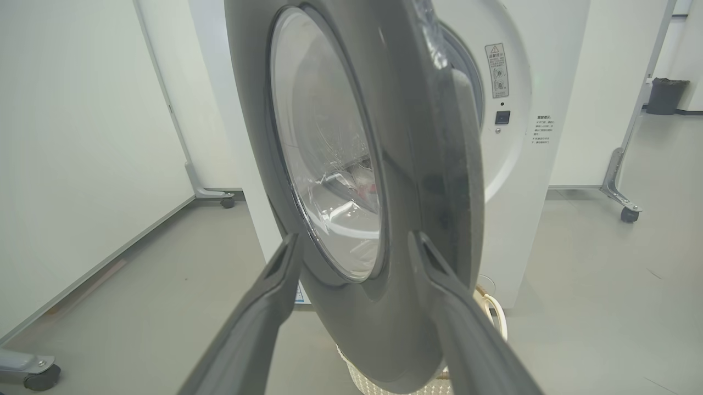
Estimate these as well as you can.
The camera is separated from the spot at pixel 635,276 by 71 cm.
The spot at pixel 588,235 sits 88 cm from the camera.
Between the spot at pixel 161,173 and the spot at pixel 429,227, the one closer to the camera is the spot at pixel 429,227.
The estimated distance from the spot at pixel 429,227 to the spot at pixel 635,276 is 97 cm.
Of the two, the spot at pixel 206,145 and the spot at pixel 77,196, the farther is the spot at pixel 206,145.
The spot at pixel 603,331 has a depth from the camera of 57 cm.
